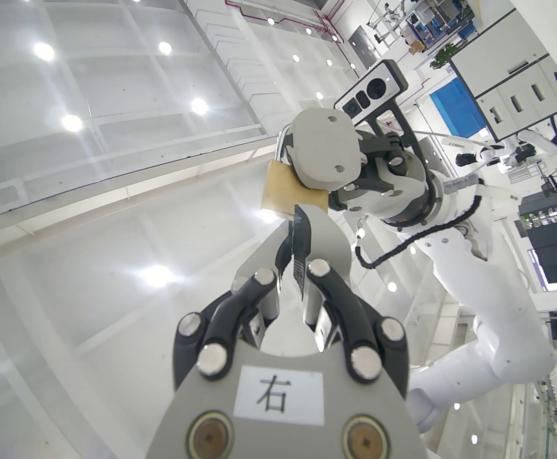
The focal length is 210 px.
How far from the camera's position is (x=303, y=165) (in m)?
0.125

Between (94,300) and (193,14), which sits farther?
(193,14)

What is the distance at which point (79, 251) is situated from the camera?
92.86 inches

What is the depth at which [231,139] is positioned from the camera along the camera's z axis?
370.6 cm

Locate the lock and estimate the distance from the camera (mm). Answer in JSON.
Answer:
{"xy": [281, 189], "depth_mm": 134}

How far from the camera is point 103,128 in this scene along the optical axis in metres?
2.736

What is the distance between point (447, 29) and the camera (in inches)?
149.66

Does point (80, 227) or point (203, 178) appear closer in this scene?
point (80, 227)

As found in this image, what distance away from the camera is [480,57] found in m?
1.242

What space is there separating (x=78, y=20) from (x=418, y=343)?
27.433ft

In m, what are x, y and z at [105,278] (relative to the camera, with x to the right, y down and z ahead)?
(-2.137, 0.768, 2.439)

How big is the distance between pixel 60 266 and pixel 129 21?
4001mm

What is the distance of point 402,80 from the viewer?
18.1 cm

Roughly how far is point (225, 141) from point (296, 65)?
9.396ft

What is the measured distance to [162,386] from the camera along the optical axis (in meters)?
2.372

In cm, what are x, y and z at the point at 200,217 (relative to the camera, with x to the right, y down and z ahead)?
(-124.7, 1.3, 329.0)

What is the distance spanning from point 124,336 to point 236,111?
13.110ft

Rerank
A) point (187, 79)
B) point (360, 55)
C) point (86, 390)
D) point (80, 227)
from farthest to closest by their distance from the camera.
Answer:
point (360, 55) → point (187, 79) → point (80, 227) → point (86, 390)
